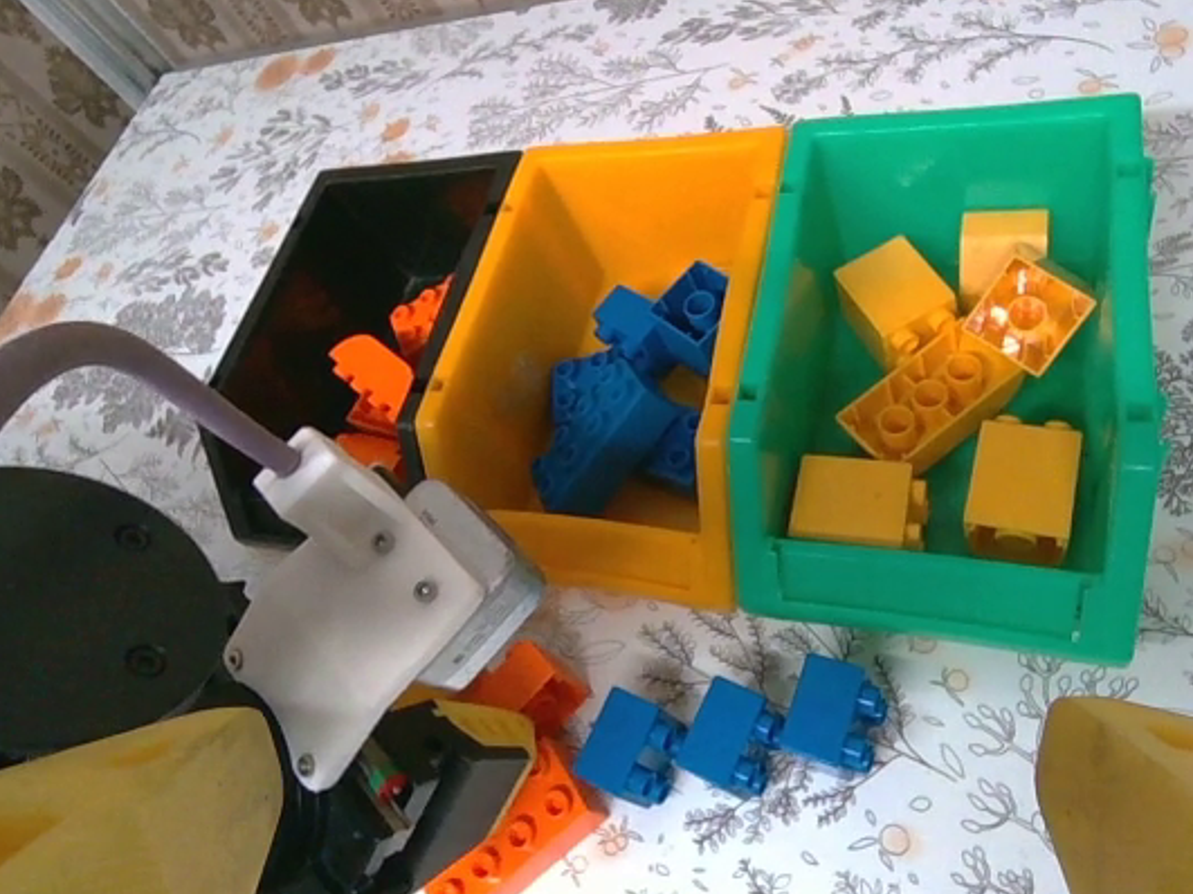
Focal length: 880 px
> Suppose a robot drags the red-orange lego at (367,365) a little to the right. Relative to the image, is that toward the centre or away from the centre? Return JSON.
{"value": "toward the centre"}
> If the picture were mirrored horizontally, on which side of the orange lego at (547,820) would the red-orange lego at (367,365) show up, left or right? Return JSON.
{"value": "right"}
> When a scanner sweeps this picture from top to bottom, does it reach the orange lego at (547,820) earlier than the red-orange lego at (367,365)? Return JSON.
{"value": "no"}
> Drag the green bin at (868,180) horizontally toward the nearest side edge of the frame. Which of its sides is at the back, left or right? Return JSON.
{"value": "left"}
